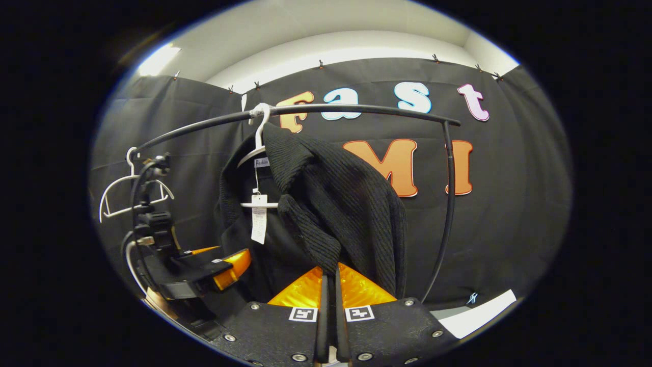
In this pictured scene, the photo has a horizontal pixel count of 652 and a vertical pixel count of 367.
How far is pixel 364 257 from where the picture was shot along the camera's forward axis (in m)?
0.154

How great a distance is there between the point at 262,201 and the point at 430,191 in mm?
812

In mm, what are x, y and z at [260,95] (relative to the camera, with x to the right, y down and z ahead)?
(-549, -848, 1042)

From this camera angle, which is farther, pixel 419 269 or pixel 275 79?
pixel 275 79

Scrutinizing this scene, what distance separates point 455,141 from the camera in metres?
0.637

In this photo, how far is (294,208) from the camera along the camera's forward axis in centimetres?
15.1

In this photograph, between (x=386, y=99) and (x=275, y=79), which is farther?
(x=275, y=79)

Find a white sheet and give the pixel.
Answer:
(479,313)

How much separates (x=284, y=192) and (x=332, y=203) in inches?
2.09

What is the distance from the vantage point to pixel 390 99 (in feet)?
2.380

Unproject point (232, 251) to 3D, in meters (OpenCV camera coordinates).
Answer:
(-0.200, 0.152, 0.274)

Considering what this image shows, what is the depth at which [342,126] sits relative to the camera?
855 millimetres

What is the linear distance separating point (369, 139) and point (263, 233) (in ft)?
2.427

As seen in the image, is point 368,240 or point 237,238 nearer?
point 368,240

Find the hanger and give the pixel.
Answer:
(122, 199)

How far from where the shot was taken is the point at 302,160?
0.570 ft

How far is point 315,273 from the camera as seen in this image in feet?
0.397

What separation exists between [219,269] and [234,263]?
0.129ft

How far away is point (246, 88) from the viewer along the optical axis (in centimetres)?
108.1
